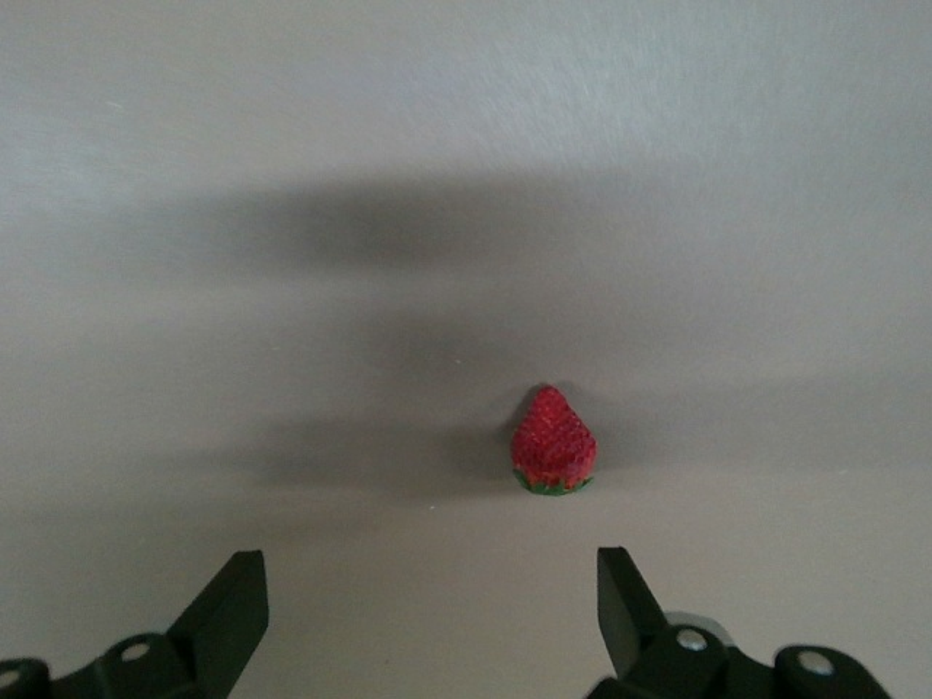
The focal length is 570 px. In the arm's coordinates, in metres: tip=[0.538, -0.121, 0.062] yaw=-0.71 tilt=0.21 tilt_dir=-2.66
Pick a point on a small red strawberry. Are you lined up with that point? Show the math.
Small red strawberry: pixel (555, 447)
Spot straight below the gripper: (454, 446)
Gap right in the picture ~ 0.039 m
Gap up in the picture ~ 0.011 m
Picture right, in the arm's axes = (cos(yaw), sin(yaw)) = (cos(-0.71), sin(-0.71)) = (0.758, -0.652)
Picture up, in the arm's axes = (-sin(yaw), cos(yaw)) = (0.652, 0.758)
Move = gap right * picture right + gap up * picture up = 0.039 * (0.758, -0.652) + 0.011 * (0.652, 0.758) = (0.037, -0.017) m
Target = tip + move = (0.538, -0.121) + (0.037, -0.017) = (0.575, -0.138) m
Length of the move = sqrt(0.037**2 + (-0.017)**2) = 0.041 m
Lined up (within 0.02 m)? 0.041 >= 0.02, so no
